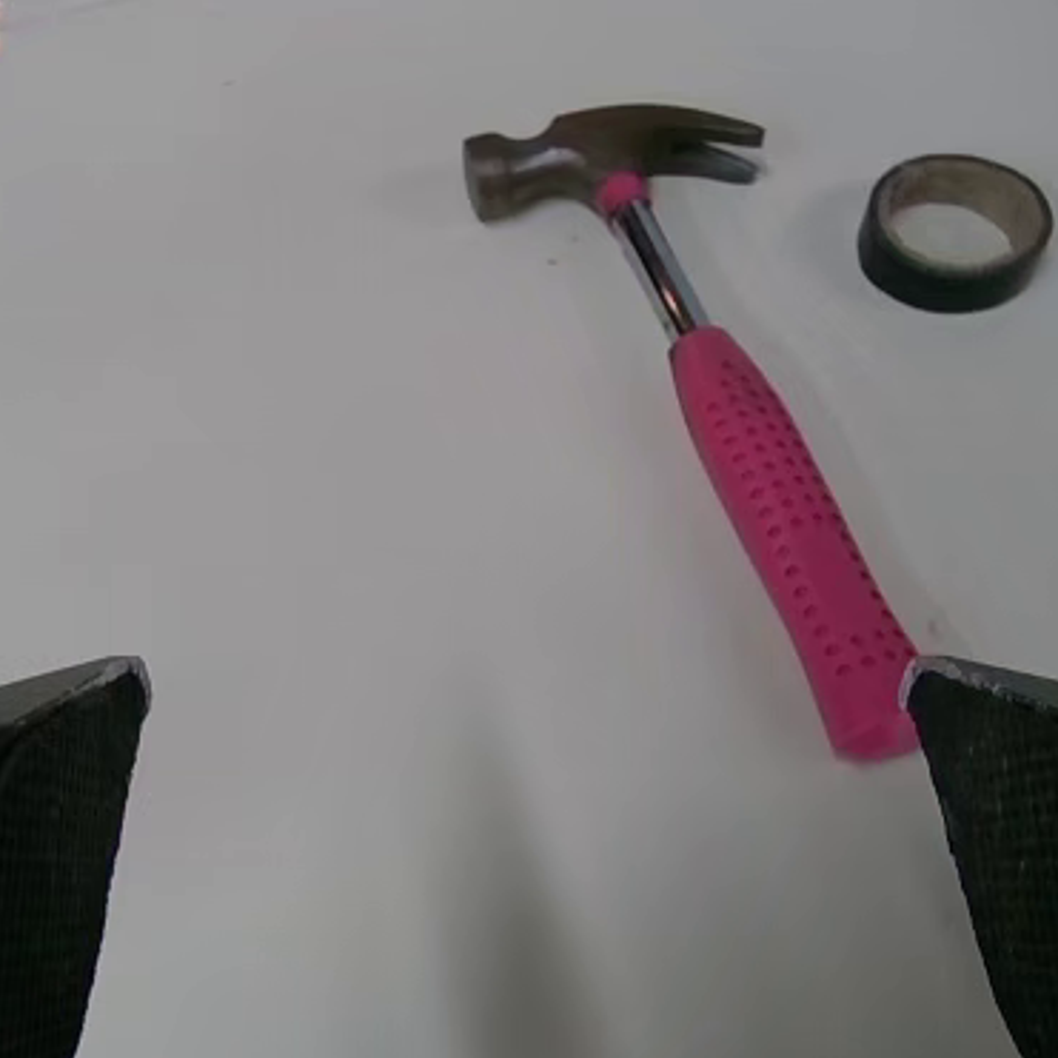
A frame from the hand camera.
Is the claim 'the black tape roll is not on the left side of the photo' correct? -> yes
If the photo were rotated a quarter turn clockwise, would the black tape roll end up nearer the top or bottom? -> bottom
